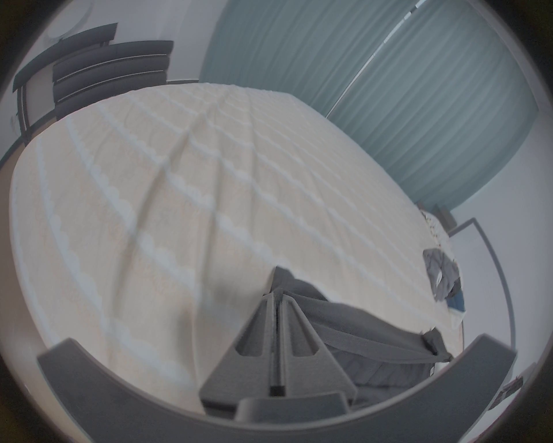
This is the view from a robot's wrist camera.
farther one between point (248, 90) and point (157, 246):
point (248, 90)
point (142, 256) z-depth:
10.7 centimeters
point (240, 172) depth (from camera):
21.8 centimeters
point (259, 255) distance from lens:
16.5 centimeters
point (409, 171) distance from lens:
112.6 centimeters
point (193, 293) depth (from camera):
11.4 centimeters
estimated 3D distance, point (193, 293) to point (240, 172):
17.4 centimeters
